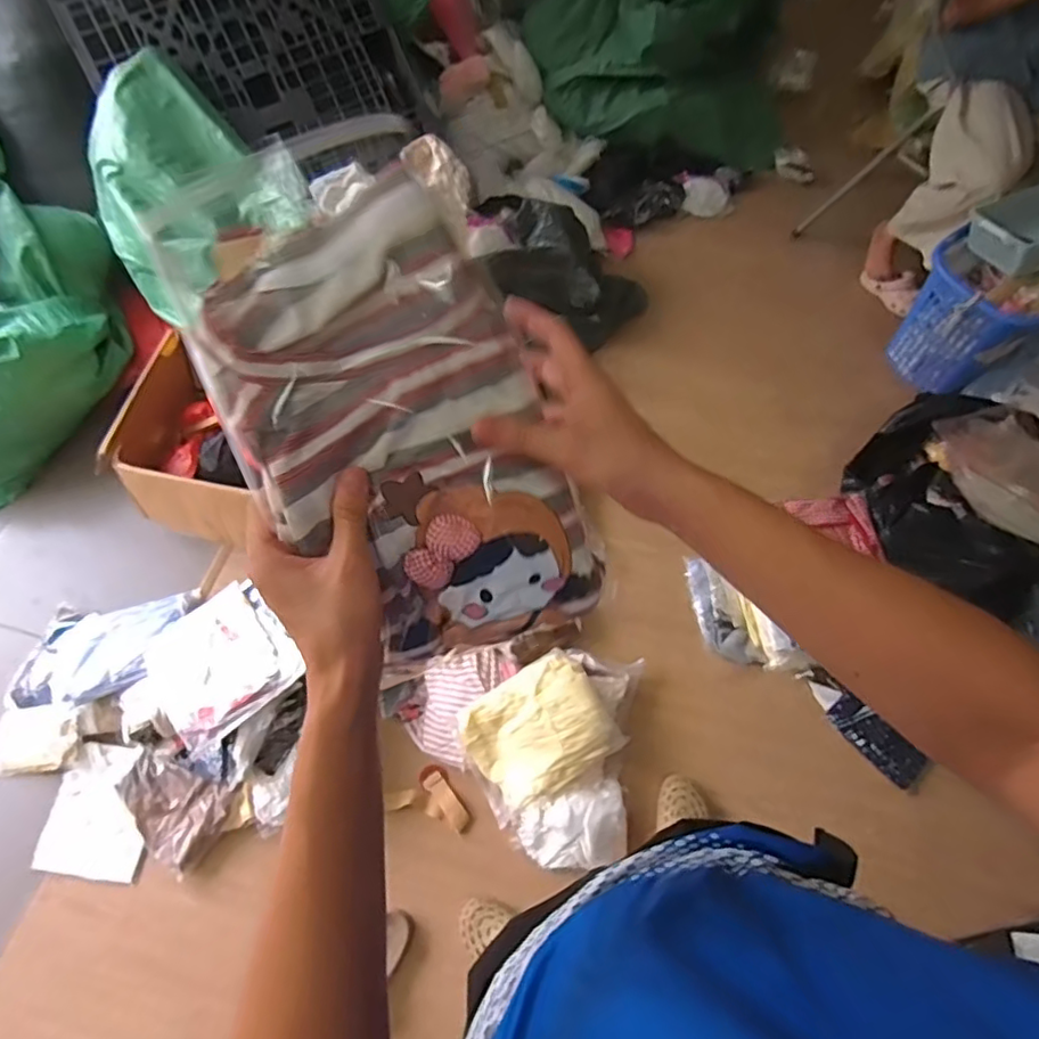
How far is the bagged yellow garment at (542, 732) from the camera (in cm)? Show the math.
Edges: (478, 772), (601, 692)
Actual size ≈ 32.3 cm
Apparent size = √((601 - 478)² + (772 - 692)²) = 147 px
Focal length ≈ 640 px
Depth = focal length × actual size / apparent size = 640 × 32.3 / 147 = 140.6 cm
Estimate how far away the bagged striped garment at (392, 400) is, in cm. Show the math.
Edges: (277, 141), (482, 645)
Actual size ≈ 34.0 cm
Apparent size = √((482 - 277)² + (645 - 141)²) = 544 px
Depth = focal length × actual size / apparent size = 640 × 34.0 / 544 = 40.0 cm
